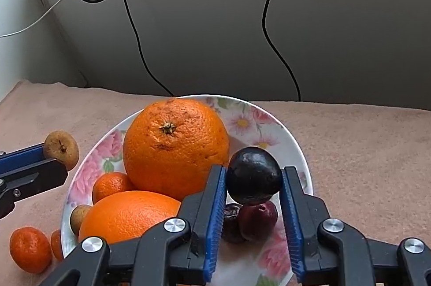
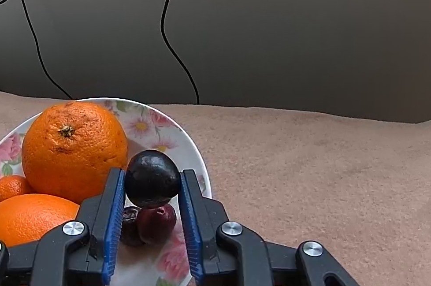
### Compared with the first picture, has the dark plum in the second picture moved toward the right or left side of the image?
left

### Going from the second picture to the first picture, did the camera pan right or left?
left

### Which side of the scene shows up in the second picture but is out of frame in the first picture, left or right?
right

